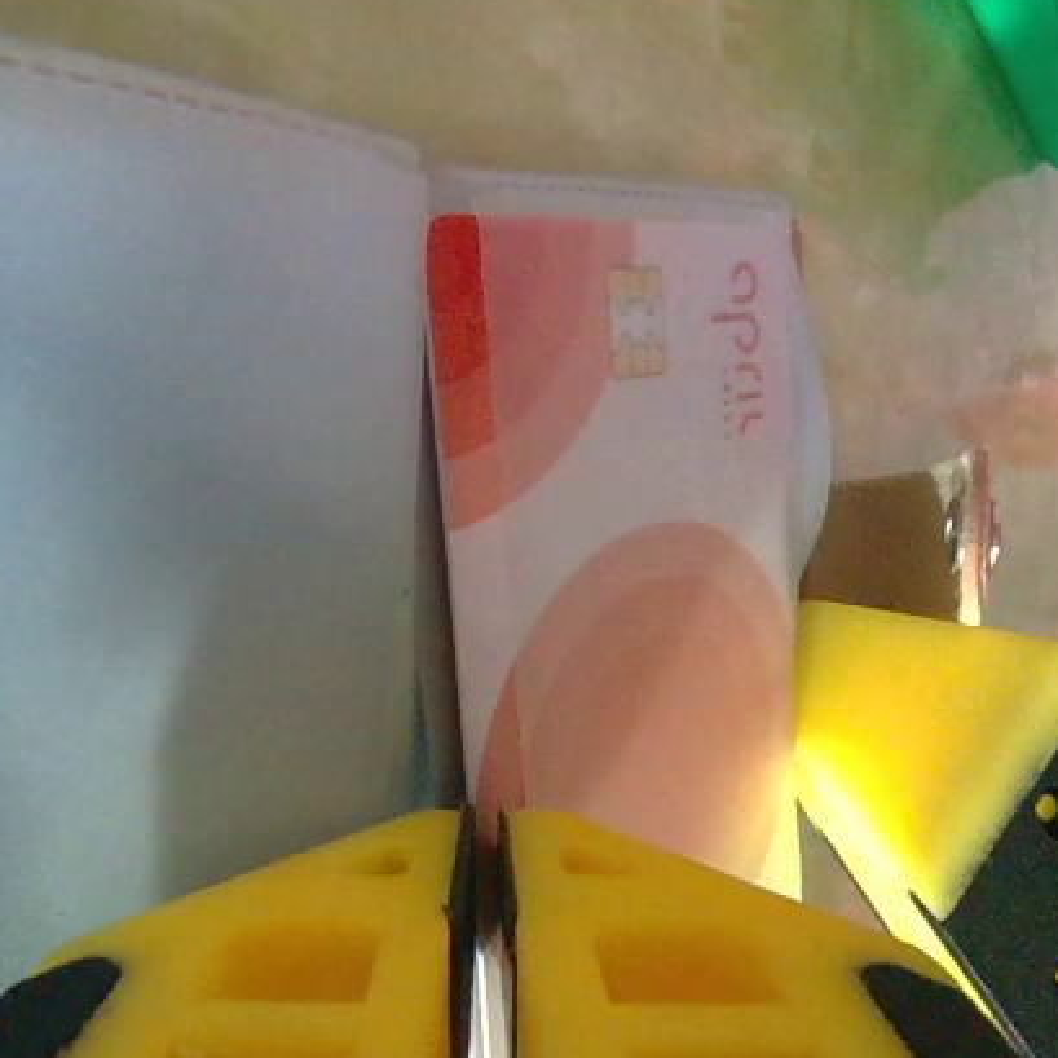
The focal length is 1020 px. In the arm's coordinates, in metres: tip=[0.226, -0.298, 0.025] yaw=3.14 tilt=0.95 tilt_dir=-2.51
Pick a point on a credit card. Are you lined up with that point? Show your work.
Credit card: pixel (619, 560)
Spot straight below the gripper: (487, 798)
Gap right in the image ~ 0.014 m
Gap up in the image ~ 0.022 m
Image right, in the arm's axes = (cos(yaw), sin(yaw)) = (cos(3.14), sin(3.14)) = (-1.000, 0.002)
Image up, in the arm's axes = (-sin(yaw), cos(yaw)) = (-0.002, -1.000)
Move = gap right * image right + gap up * image up = 0.014 * (-1.000, 0.002) + 0.022 * (-0.002, -1.000) = (-0.014, -0.022) m
New position = tip + move = (0.226, -0.298) + (-0.014, -0.022) = (0.212, -0.320) m
Distance to move = sqrt((-0.014)**2 + (-0.022)**2) = 0.026 m
Lined up (within 0.02 m)? 0.026 >= 0.02, so no
